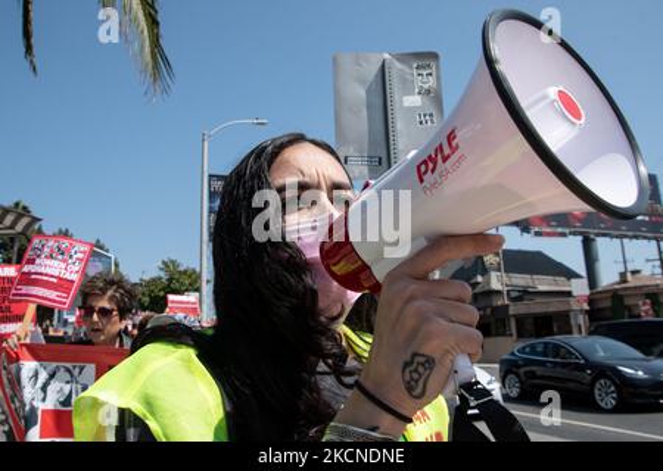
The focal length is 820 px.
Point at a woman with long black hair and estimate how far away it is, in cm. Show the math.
Location: (295, 328)
Edges: (74, 411), (501, 240)
Span in pixels = sqrt((501 - 74)^2 + (411 - 240)^2) = 460 px
Actual span: about 50.7 cm
Depth = focal length * actual span / span in pixels = 820 * 50.7 / 460 = 90.4 cm
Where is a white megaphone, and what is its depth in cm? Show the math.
Location: (503, 158)
Edges: (332, 275), (603, 87)
Span in pixels = sqrt((603 - 332)^2 + (275 - 87)^2) = 330 px
Actual span: about 32.7 cm
Depth = focal length * actual span / span in pixels = 820 * 32.7 / 330 = 81.3 cm
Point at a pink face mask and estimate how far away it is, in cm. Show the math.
Location: (321, 278)
Edges: (295, 225), (344, 314)
Span in pixels = sqrt((344 - 295)^2 + (314 - 225)^2) = 102 px
Actual span: about 12.6 cm
Depth = focal length * actual span / span in pixels = 820 * 12.6 / 102 = 101.3 cm
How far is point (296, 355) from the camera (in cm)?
98.3
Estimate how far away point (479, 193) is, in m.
0.82
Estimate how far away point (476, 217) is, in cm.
82.4
